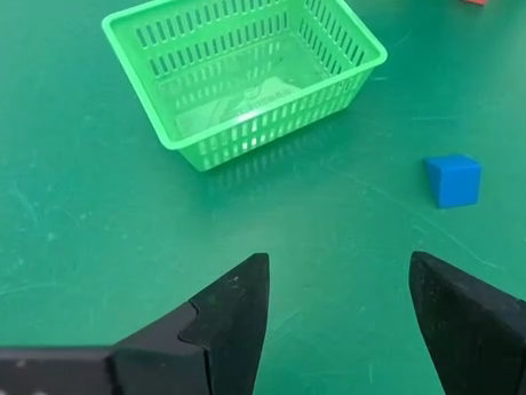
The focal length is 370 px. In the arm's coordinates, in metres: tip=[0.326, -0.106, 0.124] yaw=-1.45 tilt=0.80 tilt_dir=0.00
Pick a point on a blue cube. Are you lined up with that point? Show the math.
Blue cube: pixel (453, 171)
Where the gripper would land if lowered straight down: (300, 329)
Error right in the image ~ 0.101 m
Error up in the image ~ 0.100 m
Image right, in the arm's axes = (cos(yaw), sin(yaw)) = (cos(-1.45), sin(-1.45)) = (0.121, -0.993)
Image up, in the arm's axes = (-sin(yaw), cos(yaw)) = (0.993, 0.121)
Move = error right * image right + error up * image up = 0.101 * (0.121, -0.993) + 0.100 * (0.993, 0.121) = (0.112, -0.088) m
Target = tip + move = (0.326, -0.106) + (0.112, -0.088) = (0.438, -0.194) m
Distance to move = sqrt(0.112**2 + (-0.088)**2) = 0.142 m
Lined up (within 0.02 m)? 0.142 >= 0.02, so no
